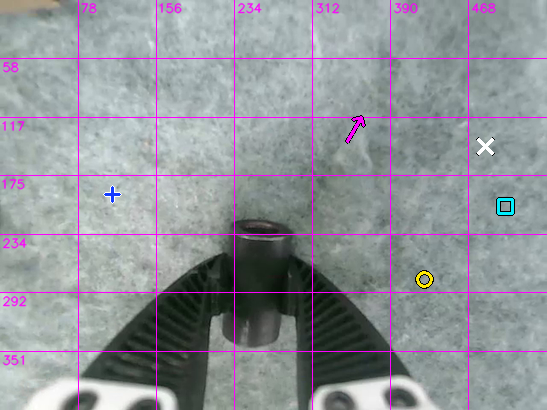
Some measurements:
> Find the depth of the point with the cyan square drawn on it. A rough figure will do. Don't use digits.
Thirteen centimetres
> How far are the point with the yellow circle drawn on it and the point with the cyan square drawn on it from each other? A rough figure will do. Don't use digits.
Four centimetres
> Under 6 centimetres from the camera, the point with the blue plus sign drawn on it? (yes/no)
No
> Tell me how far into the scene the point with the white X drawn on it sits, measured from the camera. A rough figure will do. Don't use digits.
Twelve centimetres
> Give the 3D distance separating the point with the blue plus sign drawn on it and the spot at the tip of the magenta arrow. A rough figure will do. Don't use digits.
Eight centimetres
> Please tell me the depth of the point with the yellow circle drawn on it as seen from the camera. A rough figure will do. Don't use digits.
Thirteen centimetres
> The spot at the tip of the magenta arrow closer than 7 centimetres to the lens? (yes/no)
No
